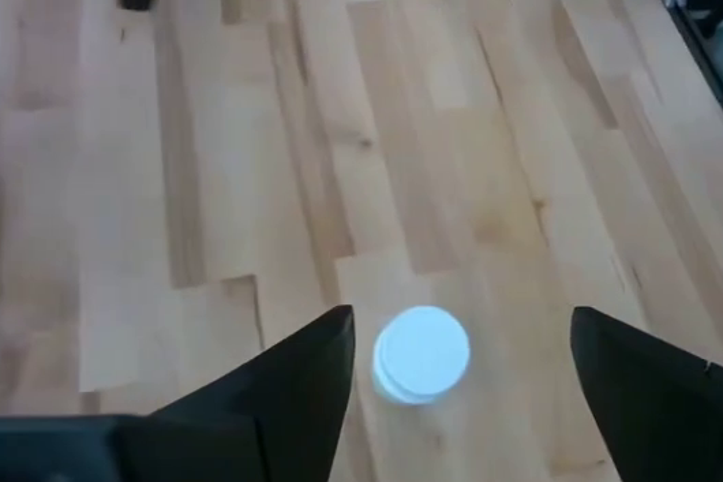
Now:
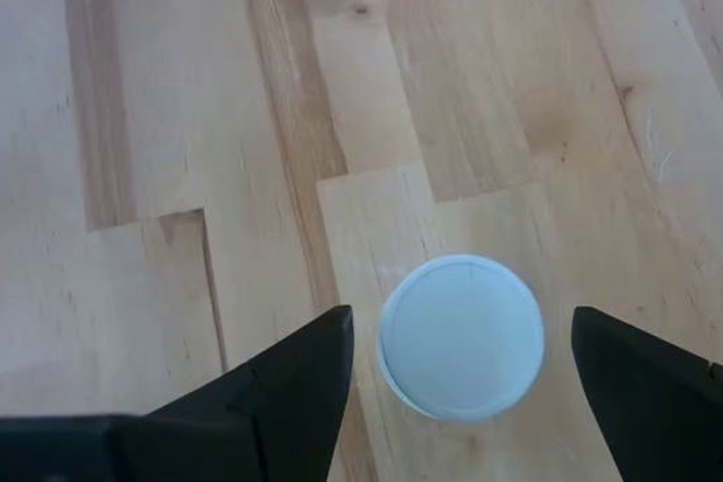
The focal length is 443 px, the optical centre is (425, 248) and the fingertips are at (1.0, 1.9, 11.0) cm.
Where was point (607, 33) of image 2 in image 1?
[527, 165]
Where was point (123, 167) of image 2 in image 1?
[197, 244]
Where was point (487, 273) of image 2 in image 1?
[445, 320]
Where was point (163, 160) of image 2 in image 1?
[226, 240]
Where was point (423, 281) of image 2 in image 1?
[405, 323]
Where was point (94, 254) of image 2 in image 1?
[177, 306]
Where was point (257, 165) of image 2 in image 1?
[293, 246]
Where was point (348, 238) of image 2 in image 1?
[355, 297]
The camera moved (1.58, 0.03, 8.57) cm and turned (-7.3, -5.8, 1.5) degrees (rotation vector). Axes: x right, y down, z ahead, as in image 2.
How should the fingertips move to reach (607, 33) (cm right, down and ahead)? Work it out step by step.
Same point in image 1: (527, 165)
Lens distortion: small
Without the rotation = (527, 165) rotated by (7.3, 5.8, -1.5) degrees = (577, 98)
Disparity in y = 98 - 33 = 65 px
Pixels from centre = 98 - 248 = -150 px
Depth = (focal length * move down - pixels from centre * move ahead) / disparity = (443 * 0.03 - (-150) * 8.57) / 65 = (13.29 - (-1285.5)) / 65 = 1298.79 / 65 = 20.0 cm
Right of the camera = (x - centre x) * depth / focal length = (607 - 425) * 20.0 / 443 = 8.2 cm
Down from the camera = (y - centre y) * depth / focal length = (33 - 248) * 20.0 / 443 = -9.7 cm
Offset = (right, down, depth) - fingertips = (8.2, -9.7, 20.0) - (1.0, 1.9, 11.0) = (7.2, -11.6, 9.0) cm
Is that point where the fingertips would close? no
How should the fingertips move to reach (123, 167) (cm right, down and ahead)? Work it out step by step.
Same point in image 1: (197, 244)
Lens distortion: small
Without the rotation = (197, 244) rotated by (7.3, 5.8, -1.5) degrees = (249, 194)
Disparity in x = 249 - 123 = 126 px
Pixels from centre = 249 - 425 = -176 px
Depth = (focal length * move right - pixels from centre * move ahead) / disparity = (443 * 1.58 - (-176) * 8.57) / 126 = (699.94 - (-1508.32)) / 126 = 2208.26 / 126 = 17.5 cm
Right of the camera: about -12.1 cm
Down from the camera: about -3.2 cm
Offset = (right, down, depth) - fingertips = (-12.1, -3.2, 17.5) - (1.0, 1.9, 11.0) = (-13.1, -5.1, 6.5) cm
Is that point where the fingertips would close? no
